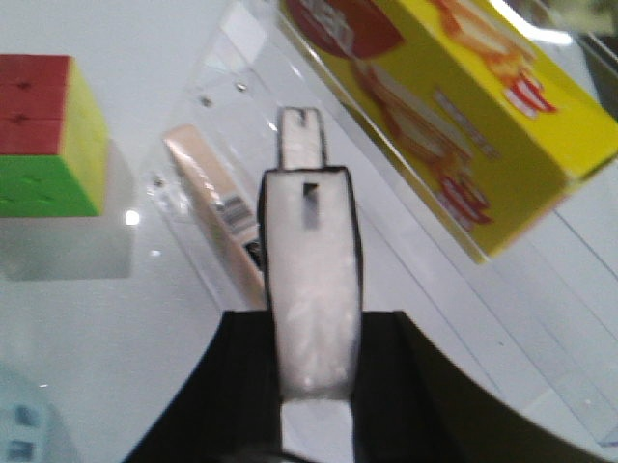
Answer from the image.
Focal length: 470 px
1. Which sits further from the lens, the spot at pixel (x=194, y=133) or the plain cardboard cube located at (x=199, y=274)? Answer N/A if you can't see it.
N/A
2. How much distance separates the camera from the spot at pixel (x=513, y=80)?
19.5 cm
3. Which of the spot at pixel (x=391, y=317) or the yellow nabati box located at (x=454, y=107) is the shorter distance from the camera? Answer N/A if you can't see it.
the spot at pixel (x=391, y=317)
4. Work out how far the spot at pixel (x=438, y=113) is from the camera's viewpoint.
22.0 cm
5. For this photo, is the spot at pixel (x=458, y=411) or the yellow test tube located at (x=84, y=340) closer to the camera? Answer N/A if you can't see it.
N/A
